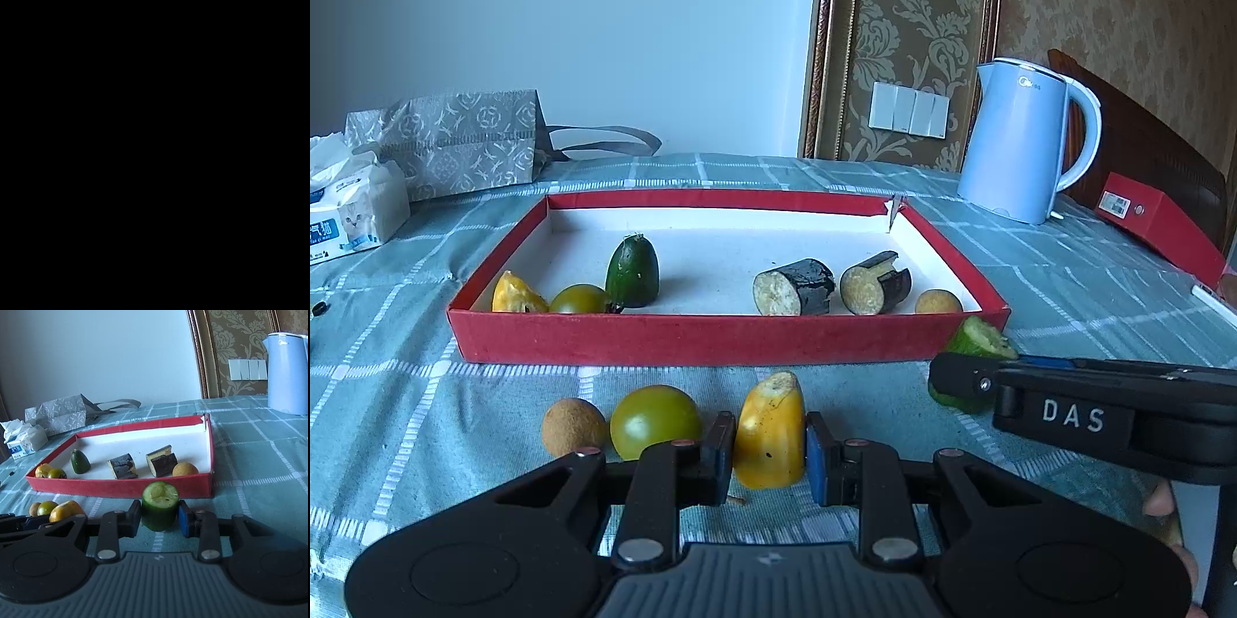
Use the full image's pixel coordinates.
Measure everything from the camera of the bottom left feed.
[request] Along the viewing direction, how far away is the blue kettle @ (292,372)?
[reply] 30.9 centimeters
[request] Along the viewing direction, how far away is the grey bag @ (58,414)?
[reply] 55.3 centimeters
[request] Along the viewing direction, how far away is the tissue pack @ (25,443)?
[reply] 45.9 centimeters
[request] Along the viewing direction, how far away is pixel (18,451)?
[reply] 47.4 centimeters
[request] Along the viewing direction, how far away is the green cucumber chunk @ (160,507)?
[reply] 12.5 centimeters
